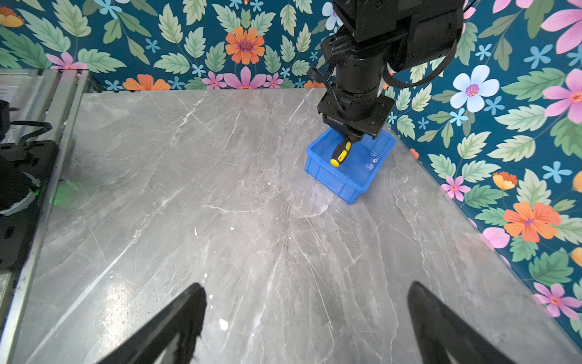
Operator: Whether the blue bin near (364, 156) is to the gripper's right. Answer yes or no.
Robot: yes
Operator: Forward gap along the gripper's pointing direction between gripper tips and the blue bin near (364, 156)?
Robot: 40.7 cm.
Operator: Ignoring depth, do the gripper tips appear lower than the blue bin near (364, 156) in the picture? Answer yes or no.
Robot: Yes.
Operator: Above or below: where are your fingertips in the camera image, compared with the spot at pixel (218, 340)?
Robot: Above.
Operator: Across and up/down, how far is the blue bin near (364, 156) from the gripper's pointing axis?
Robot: 16.2 cm to the right, 9.9 cm down.
